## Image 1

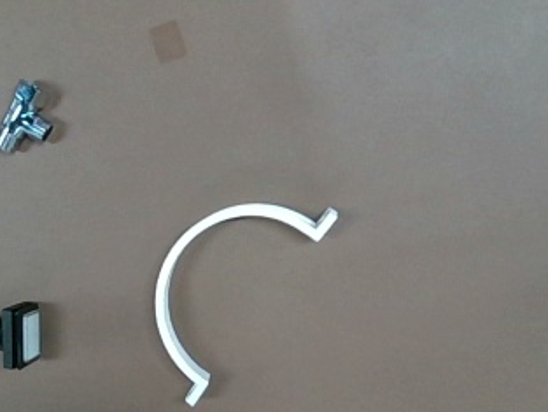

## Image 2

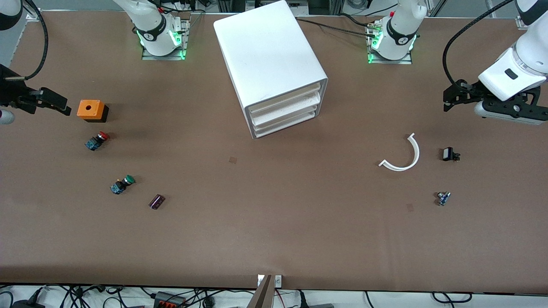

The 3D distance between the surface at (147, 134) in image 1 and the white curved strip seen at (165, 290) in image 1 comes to 12.8 centimeters.
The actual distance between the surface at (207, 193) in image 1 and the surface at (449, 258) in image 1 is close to 20.6 centimeters.
